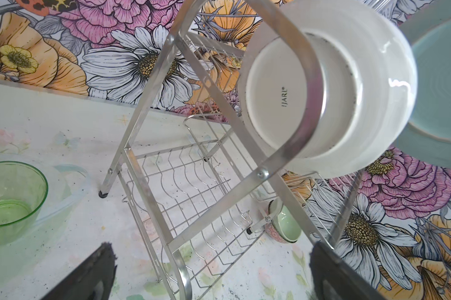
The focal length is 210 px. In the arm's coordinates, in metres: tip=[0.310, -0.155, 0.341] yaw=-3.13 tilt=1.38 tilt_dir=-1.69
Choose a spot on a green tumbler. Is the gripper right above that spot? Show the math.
Green tumbler: pixel (0, 195)
Where the gripper would land: below the picture
Error right in the picture ≈ -0.172 m
Error up in the picture ≈ 0.150 m
Picture right, in the arm's axes = (cos(yaw), sin(yaw)) = (cos(-3.13), sin(-3.13)) = (-1.000, -0.012)
Picture up, in the arm's axes = (-sin(yaw), cos(yaw)) = (0.012, -1.000)
Move = error right × picture right + error up × picture up = -0.172 × (-1.000, -0.012) + 0.150 × (0.012, -1.000) = (0.174, -0.148) m
New position = tip + move = (0.310, -0.155) + (0.174, -0.148) = (0.484, -0.303) m
Distance to move = √(0.174² + (-0.148)²) = 0.228 m
Lined up (within 0.02 m)? 0.228 ≥ 0.02, so no
